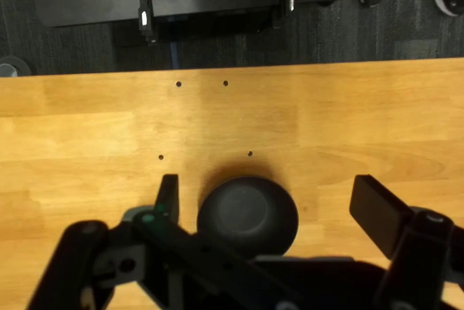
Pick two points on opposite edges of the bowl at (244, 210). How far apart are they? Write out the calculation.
Real size ≈ 15.9 cm
Opposite edges: (210, 193), (294, 237)
Size in pixels = sqrt((294 - 210)^2 + (237 - 193)^2) = 95 px
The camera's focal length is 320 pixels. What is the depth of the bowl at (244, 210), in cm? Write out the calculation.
Distance = focal length * real size / size in pixels = 320 * 15.9 / 95 = 53.6 cm
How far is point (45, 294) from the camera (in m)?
0.081
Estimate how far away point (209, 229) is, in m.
0.577
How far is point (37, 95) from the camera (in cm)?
55.5
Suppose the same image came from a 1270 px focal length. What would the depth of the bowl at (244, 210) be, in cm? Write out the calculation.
Distance = focal length * real size / size in pixels = 1270 * 15.9 / 95 = 212.6 cm
